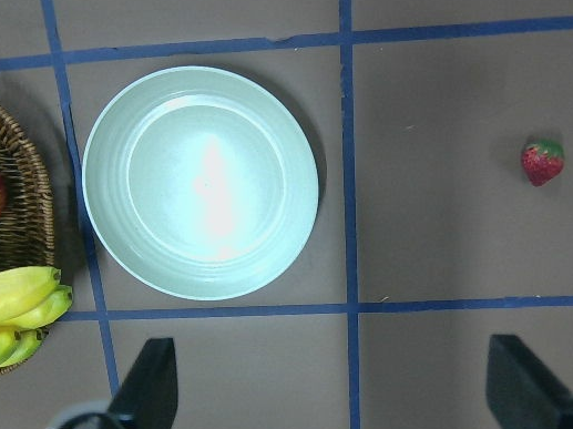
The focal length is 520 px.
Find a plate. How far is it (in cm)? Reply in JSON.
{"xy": [202, 192], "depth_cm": 44.8}
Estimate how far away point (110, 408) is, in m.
0.110
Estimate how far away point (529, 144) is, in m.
0.427
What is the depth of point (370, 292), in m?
0.474
